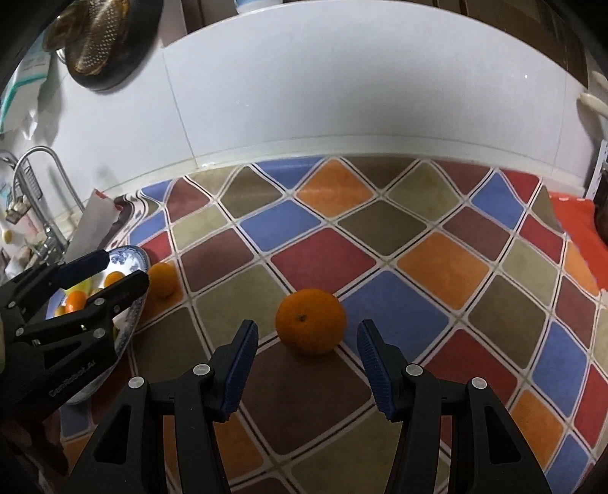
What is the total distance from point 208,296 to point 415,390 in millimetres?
176

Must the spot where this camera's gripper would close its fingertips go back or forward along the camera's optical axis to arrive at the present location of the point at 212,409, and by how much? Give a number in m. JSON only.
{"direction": "back", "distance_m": 0.068}

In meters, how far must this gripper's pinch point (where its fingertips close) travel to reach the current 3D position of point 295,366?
0.03

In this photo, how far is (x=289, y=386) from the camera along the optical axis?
0.13m

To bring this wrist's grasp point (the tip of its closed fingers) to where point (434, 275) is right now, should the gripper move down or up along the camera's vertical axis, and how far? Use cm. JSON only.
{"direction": "up", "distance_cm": 2.5}

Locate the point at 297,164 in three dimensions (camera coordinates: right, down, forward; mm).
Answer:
(-11, -117, 266)

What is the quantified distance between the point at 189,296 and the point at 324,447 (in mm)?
165

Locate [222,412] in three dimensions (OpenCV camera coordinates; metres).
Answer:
(-0.028, 0.049, 0.061)

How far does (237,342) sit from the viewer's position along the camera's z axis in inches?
3.76

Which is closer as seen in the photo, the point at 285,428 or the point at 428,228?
the point at 285,428

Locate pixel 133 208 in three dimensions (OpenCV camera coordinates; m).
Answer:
(-0.323, -0.100, 0.341)

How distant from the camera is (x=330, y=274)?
0.19 m

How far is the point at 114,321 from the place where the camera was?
177 millimetres

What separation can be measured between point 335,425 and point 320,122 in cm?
30.1

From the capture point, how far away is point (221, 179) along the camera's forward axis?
289 millimetres

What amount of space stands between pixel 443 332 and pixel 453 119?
25.8 cm

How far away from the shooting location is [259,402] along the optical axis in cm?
12.5

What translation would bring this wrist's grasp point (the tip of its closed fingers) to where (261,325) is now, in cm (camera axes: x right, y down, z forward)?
(-3.5, 1.1, 3.6)

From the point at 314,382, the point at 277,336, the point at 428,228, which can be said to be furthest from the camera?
the point at 428,228

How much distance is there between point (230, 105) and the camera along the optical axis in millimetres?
240

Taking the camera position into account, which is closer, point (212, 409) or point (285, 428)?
point (212, 409)

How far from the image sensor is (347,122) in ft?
0.81

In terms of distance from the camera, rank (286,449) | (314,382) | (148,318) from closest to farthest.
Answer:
(286,449)
(314,382)
(148,318)

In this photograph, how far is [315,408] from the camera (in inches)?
4.71

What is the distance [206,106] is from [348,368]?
1.089ft

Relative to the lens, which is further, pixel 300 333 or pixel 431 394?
pixel 300 333

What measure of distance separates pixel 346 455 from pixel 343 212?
0.728ft
